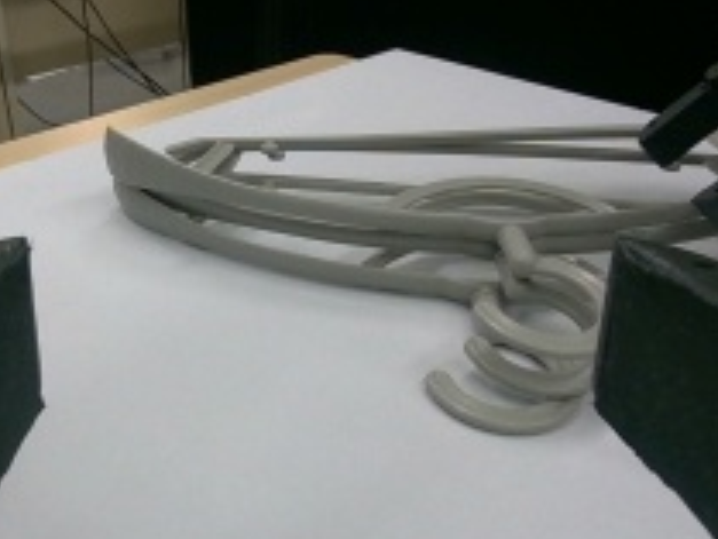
Estimate the camera's range to pixel (716, 417). Roughly is fine.
Pixel (716, 417) lies at roughly 87 millimeters from the camera.
Depth to pixel (486, 317), please. Roughly is fine.
Pixel (486, 317) sits 350 millimeters from the camera.
What's the z-distance of pixel (702, 396) from the camera? Roughly is fine.
The camera sees pixel (702, 396) at a depth of 89 millimeters.
Camera distance of pixel (283, 399)? Roughly is fine.
Pixel (283, 399) has a depth from the camera of 308 millimeters.
Guess how far pixel (63, 296) is from the lens. Roughly is fine.
The camera is separated from pixel (63, 296) by 360 millimeters.
